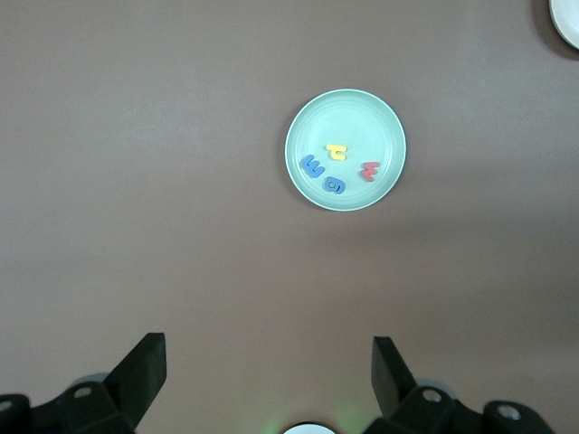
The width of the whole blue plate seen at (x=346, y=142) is 199 mm.
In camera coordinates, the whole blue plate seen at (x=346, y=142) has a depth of 598 mm.
